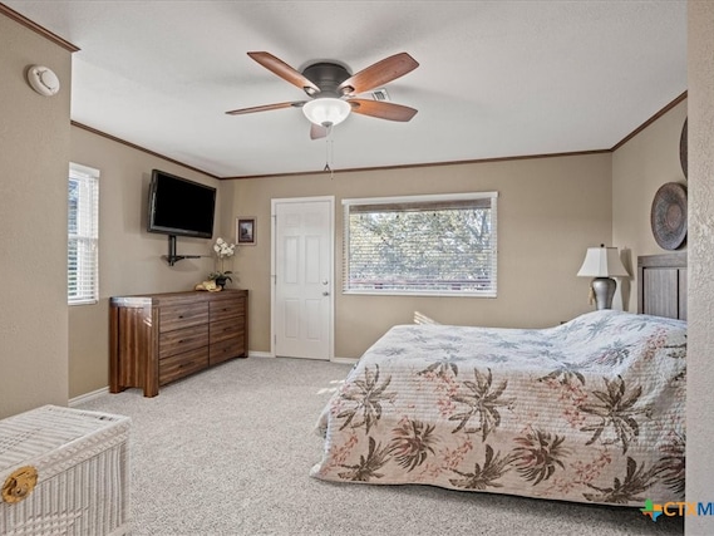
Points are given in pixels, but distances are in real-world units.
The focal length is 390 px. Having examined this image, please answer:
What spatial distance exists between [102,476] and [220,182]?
4314 millimetres

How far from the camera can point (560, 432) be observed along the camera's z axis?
1.94 meters

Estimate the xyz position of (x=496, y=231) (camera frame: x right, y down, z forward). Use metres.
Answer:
(1.53, -0.40, 4.40)

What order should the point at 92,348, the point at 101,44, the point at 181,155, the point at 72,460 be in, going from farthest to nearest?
the point at 181,155, the point at 92,348, the point at 101,44, the point at 72,460

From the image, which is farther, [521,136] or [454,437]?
[521,136]

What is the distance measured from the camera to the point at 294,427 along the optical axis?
2887mm

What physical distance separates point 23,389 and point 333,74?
2.29m

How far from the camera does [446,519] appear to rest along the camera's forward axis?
1868 millimetres

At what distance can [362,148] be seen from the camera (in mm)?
4022

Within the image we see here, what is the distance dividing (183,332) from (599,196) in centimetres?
447

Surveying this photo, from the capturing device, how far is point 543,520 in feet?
6.13

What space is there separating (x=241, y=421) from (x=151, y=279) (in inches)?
80.5

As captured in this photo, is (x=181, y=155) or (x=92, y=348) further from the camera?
(x=181, y=155)

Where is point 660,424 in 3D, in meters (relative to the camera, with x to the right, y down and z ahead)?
(1.41, 0.73, 1.87)

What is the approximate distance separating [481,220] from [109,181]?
3.83 m

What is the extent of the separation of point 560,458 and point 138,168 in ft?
14.0

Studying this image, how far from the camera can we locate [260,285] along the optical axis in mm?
5204

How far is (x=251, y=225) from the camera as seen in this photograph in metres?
5.22

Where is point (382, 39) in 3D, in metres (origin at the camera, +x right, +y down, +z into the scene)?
(0.13, -1.20, 2.07)

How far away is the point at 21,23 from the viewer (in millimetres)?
1845

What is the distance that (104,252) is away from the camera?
3.59m

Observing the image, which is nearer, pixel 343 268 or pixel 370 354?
pixel 370 354

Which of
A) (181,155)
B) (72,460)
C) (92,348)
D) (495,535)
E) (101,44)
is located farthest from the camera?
(181,155)
